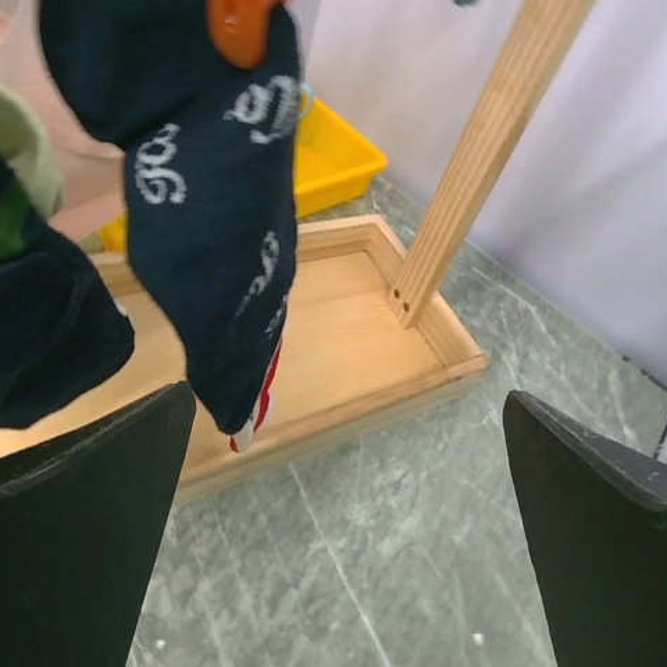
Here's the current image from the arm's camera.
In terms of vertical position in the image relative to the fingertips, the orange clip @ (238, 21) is further up.
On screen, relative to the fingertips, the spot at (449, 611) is lower.
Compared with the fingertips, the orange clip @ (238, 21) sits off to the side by 3 centimeters left.
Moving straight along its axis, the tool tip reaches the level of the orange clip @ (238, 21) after 6 centimeters.
